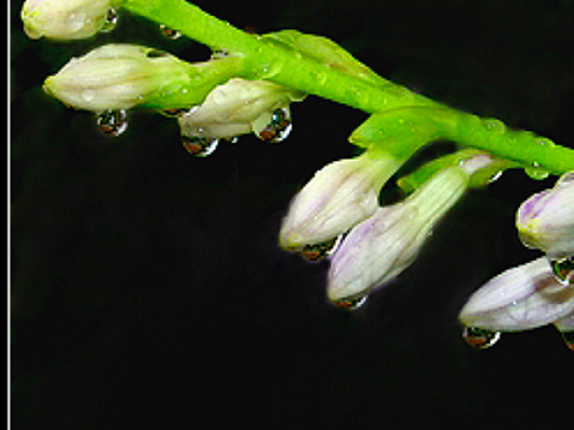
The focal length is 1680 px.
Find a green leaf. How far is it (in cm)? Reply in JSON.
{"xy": [323, 53], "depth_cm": 19.4}
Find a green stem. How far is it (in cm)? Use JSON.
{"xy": [362, 88], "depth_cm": 18.7}
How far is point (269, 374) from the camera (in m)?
0.274
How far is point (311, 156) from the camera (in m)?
0.263
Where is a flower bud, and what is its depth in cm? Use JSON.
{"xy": [114, 77], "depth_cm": 18.6}
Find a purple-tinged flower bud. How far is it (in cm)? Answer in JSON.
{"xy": [524, 299], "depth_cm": 20.4}
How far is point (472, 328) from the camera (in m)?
0.207
